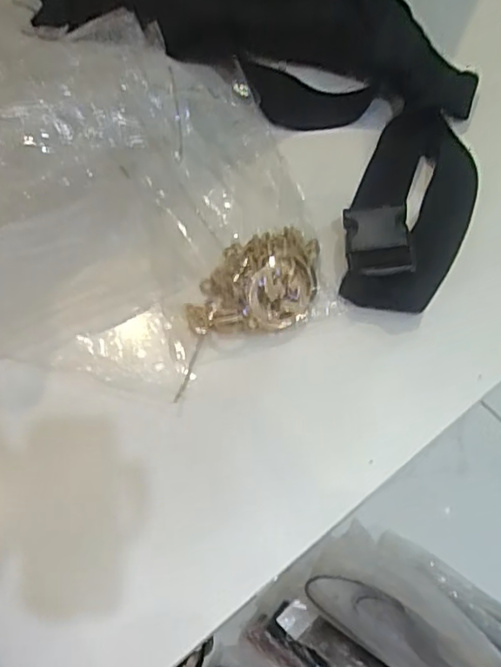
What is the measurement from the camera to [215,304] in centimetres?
41.9

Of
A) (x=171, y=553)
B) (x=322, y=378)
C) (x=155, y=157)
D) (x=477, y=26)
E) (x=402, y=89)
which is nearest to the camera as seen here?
(x=171, y=553)

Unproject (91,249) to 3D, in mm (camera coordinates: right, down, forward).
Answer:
(-114, -58, 437)

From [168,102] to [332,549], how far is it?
389mm

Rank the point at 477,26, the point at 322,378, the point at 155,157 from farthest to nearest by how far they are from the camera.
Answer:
the point at 477,26
the point at 155,157
the point at 322,378

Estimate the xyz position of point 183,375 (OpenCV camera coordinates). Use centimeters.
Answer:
(-4.4, 2.9, 39.2)

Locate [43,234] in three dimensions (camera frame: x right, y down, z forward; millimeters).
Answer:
(-149, -69, 438)

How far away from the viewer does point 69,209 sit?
17.57 inches

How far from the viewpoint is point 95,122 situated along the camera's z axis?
0.446 metres

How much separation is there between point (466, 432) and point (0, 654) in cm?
57.0

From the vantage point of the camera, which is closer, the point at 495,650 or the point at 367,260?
the point at 367,260

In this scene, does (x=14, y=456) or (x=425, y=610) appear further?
(x=425, y=610)

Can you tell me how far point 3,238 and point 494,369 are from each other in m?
0.349

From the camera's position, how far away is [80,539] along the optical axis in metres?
0.338

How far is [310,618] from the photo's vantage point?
20.49 inches

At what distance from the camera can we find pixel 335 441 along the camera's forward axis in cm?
37.7

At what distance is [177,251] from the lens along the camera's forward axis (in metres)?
0.446

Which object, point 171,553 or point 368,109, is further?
point 368,109

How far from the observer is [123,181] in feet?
1.517

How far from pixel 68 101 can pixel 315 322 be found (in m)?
0.227

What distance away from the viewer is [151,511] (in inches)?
13.74

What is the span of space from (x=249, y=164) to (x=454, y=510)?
1.454 ft

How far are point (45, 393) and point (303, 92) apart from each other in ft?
1.069
